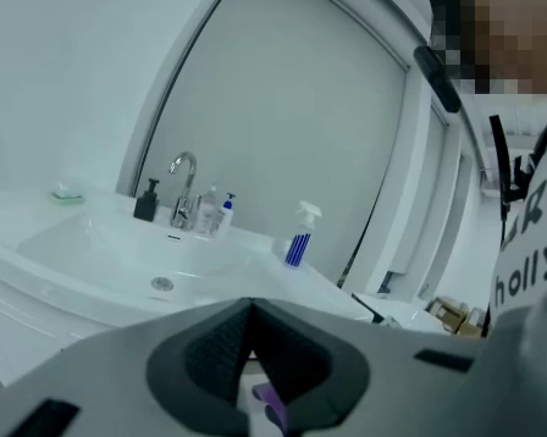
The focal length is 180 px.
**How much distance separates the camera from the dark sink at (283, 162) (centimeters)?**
This image doesn't seem to have a dark sink in it.

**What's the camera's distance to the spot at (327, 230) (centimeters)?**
In camera coordinates, the spot at (327, 230) has a depth of 122.0 cm.

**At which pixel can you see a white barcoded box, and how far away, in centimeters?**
This image doesn't seem to have a white barcoded box in it.

